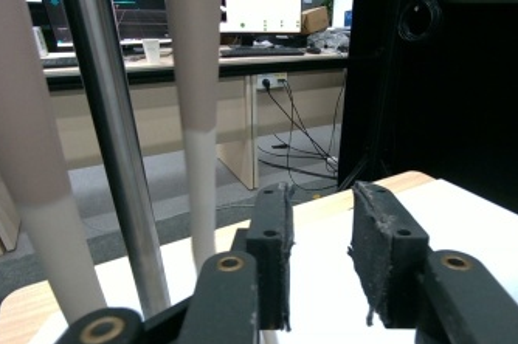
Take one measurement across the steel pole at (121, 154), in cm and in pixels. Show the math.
Physical size ≈ 1.8 cm
Opposite edges: (103, 159), (140, 150)
Size in the image = sqrt((140 - 103)^2 + (159 - 150)^2) = 38 px
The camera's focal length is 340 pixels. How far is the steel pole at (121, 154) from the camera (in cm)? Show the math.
Distance = focal length * physical size / size in the image = 340 * 1.8 / 38 = 16.1 cm
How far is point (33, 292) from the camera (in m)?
0.45
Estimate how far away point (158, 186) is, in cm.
210.0
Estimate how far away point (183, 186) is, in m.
2.10
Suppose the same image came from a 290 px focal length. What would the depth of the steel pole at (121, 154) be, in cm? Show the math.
Distance = focal length * physical size / size in the image = 290 * 1.8 / 38 = 13.7 cm
